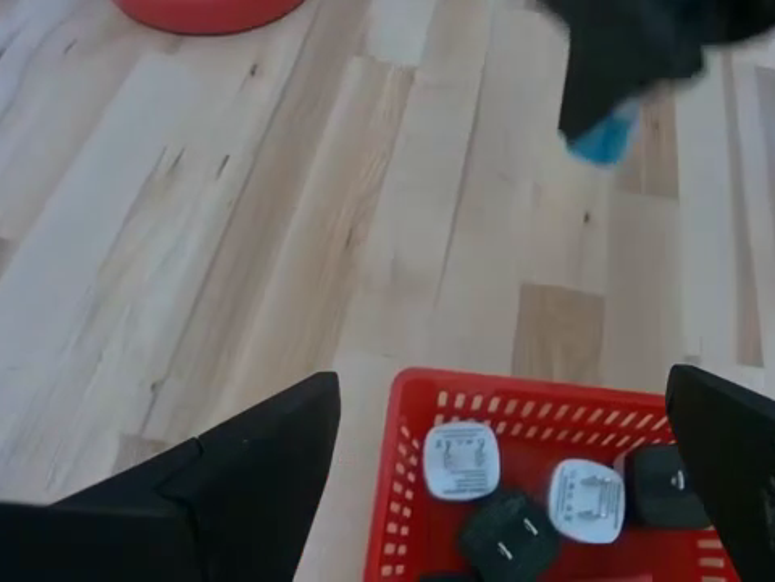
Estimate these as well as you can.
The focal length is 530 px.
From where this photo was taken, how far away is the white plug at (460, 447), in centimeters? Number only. 20.9
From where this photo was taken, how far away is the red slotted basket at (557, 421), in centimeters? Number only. 22.0
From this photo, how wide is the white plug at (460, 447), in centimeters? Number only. 3.0
